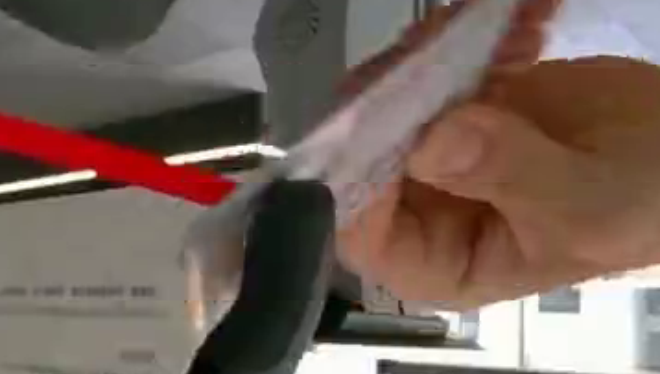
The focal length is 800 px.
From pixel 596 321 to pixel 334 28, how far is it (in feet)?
7.89

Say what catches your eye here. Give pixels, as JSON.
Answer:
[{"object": "white card", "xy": [365, 122]}]

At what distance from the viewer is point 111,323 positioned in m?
3.51

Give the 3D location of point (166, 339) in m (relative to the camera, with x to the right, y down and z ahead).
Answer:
(-0.691, 0.651, 3.304)

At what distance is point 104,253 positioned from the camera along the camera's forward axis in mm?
3640

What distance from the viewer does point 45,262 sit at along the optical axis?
387.1 centimetres

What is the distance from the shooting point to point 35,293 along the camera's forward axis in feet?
12.63

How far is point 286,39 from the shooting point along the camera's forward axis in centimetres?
139.0

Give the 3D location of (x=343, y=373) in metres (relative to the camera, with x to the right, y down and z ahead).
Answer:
(0.052, 0.796, 3.430)

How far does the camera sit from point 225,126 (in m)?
3.34

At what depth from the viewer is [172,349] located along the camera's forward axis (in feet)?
10.74

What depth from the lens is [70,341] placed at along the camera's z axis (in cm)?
362.6
